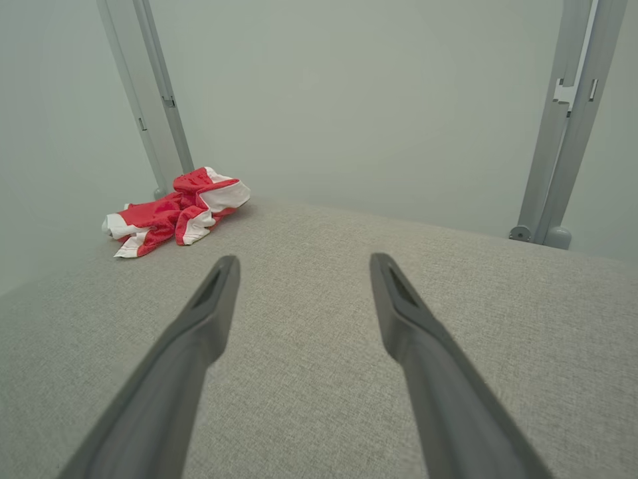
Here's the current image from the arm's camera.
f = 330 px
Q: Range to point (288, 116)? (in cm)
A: Around 73.7 centimetres
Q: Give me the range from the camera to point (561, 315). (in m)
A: Around 0.276 metres
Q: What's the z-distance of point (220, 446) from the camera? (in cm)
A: Around 20.9 centimetres
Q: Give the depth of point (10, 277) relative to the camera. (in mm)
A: Around 613 millimetres
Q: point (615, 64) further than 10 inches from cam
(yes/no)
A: Yes
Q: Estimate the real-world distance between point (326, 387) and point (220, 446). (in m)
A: Around 0.081 metres
